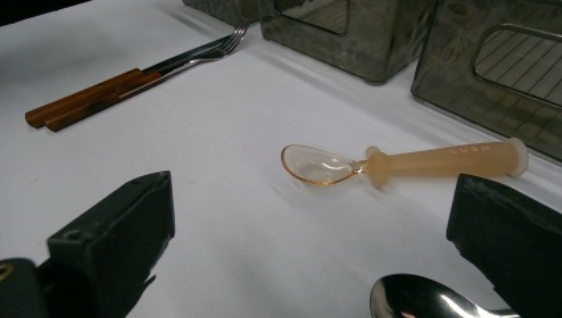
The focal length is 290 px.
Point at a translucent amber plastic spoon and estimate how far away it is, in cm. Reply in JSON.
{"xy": [488, 159], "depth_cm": 15.2}
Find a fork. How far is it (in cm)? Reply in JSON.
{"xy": [74, 107], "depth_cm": 23.6}
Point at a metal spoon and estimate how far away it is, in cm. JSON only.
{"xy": [408, 296], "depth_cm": 10.8}
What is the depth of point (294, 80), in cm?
24.3
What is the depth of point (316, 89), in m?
0.230
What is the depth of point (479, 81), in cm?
16.9
